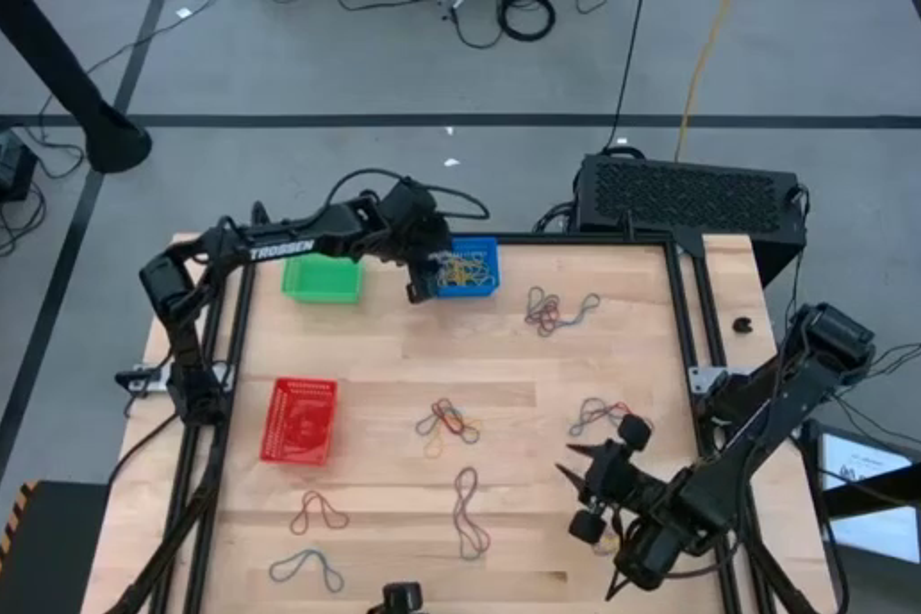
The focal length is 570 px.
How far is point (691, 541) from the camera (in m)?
0.674
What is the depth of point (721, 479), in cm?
65.1
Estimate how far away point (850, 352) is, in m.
0.656
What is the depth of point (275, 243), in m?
0.744
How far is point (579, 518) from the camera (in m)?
0.772
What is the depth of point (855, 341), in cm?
65.4
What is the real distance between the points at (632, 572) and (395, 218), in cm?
57.3
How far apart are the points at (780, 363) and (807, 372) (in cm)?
13.9
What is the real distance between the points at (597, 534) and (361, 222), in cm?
54.9
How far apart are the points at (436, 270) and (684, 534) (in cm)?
54.3
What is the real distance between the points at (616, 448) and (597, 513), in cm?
9.2
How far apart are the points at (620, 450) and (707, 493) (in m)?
0.156
